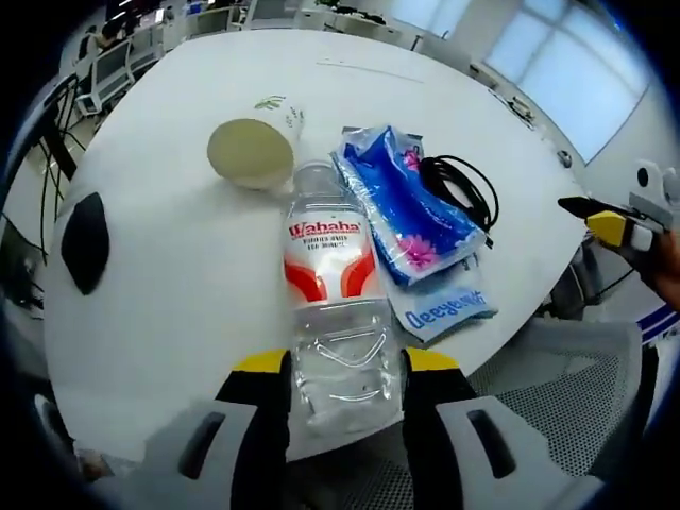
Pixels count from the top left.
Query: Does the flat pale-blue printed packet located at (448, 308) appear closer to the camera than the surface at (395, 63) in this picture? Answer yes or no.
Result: yes
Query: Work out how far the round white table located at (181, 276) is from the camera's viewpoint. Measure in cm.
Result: Approximately 12.8 cm.
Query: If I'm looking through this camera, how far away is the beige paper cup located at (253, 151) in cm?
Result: Roughly 13.9 cm.
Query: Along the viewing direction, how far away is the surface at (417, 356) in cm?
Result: 9.1 cm.
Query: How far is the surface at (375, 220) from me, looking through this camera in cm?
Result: 16.4 cm.
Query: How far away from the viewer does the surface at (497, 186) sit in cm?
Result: About 29.8 cm from the camera.
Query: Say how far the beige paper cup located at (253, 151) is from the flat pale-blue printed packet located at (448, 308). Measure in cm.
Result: About 18.0 cm apart.
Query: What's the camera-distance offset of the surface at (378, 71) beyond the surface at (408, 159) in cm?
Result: Around 18.5 cm, I think.
